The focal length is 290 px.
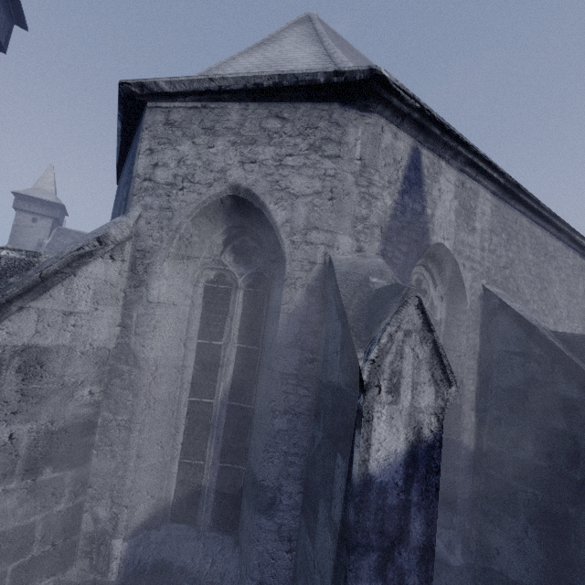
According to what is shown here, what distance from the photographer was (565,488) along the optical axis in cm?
322

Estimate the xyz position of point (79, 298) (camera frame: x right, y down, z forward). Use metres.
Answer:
(-2.08, 0.06, 2.85)

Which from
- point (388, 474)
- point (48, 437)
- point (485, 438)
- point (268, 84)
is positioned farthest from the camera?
point (485, 438)

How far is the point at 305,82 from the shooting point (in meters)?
3.04

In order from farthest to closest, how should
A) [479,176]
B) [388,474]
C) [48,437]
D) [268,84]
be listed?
[479,176] > [268,84] > [48,437] > [388,474]

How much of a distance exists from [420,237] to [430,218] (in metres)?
0.35

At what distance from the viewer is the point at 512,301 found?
4129 mm

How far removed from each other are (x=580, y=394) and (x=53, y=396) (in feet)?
17.9

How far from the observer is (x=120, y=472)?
9.62 ft

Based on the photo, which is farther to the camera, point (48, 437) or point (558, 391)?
point (558, 391)

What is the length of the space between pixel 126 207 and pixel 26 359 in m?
1.84

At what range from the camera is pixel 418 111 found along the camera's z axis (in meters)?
3.27

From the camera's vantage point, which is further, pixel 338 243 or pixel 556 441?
pixel 556 441

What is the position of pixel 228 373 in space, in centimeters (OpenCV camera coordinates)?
(-73, 93, 338)

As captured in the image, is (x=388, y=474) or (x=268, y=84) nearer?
(x=388, y=474)

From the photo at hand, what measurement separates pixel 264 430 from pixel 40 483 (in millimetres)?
2088

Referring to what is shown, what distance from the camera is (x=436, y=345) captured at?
5.73 feet

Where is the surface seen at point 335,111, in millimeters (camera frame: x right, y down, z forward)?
(462, -1919, 3109)

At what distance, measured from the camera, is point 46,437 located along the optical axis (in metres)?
2.70

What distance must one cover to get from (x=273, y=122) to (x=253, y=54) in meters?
2.62

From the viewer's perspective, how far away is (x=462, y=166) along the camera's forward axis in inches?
157

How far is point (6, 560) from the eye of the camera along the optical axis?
8.23 ft

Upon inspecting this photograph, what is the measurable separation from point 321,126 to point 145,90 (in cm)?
210
